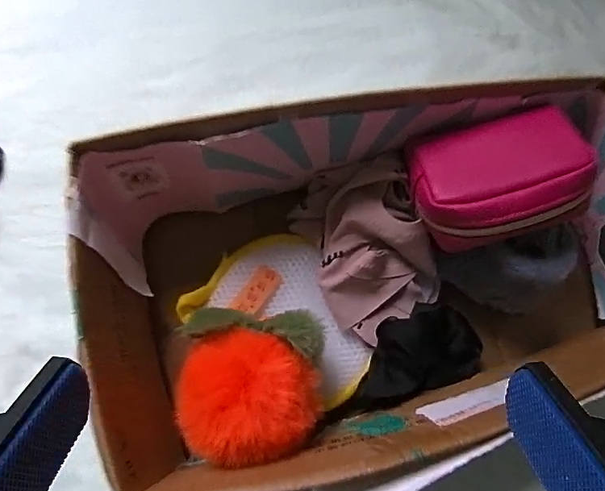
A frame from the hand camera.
| camera proximity the point at [265, 456] vs the point at [478, 380] | point at [265, 456] |
| front-most of the point at [121, 398], the point at [40, 463] | point at [40, 463] |
| depth offset the point at [388, 373] relative to the point at [428, 453] (cm) | 6 |
